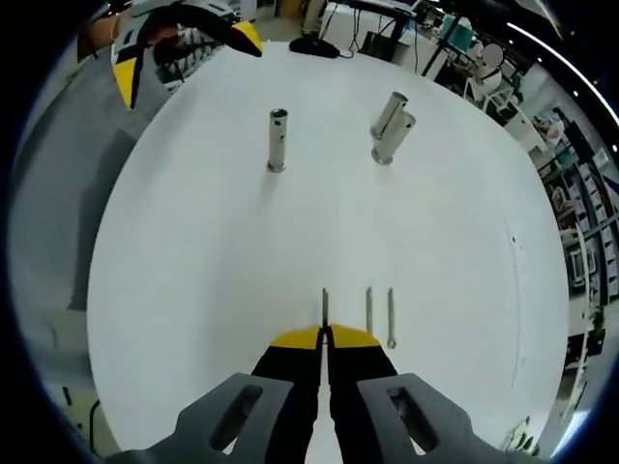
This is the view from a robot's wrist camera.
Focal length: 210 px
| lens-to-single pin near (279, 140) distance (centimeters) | 14.7 |
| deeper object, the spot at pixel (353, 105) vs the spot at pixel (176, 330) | spot at pixel (353, 105) |
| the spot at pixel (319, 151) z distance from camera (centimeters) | 20.2 |
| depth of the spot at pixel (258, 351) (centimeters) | 12.9 |
